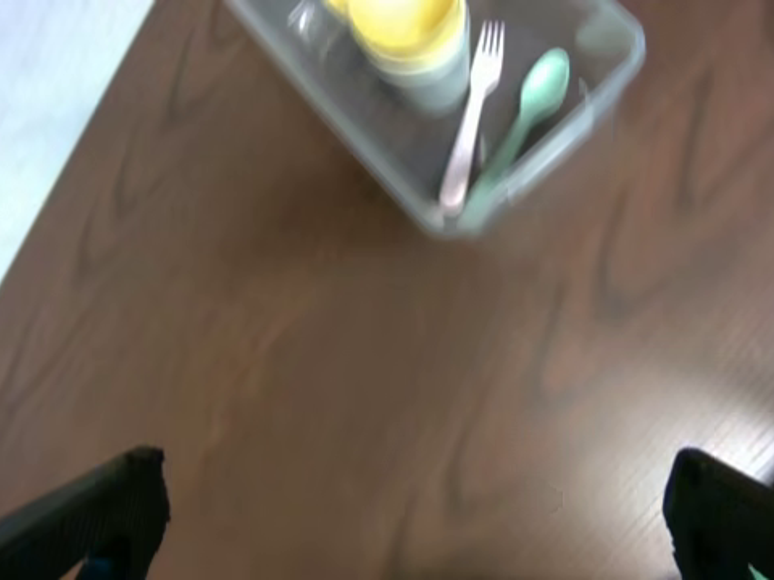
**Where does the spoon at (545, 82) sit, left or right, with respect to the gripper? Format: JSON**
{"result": "right"}

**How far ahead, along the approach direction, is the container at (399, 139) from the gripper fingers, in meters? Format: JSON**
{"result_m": 0.417}

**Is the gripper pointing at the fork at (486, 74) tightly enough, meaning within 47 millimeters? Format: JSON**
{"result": false}

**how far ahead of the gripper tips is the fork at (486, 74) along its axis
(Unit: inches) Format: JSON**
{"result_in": 16.4}

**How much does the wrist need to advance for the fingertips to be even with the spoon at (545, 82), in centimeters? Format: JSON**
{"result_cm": 39.7}

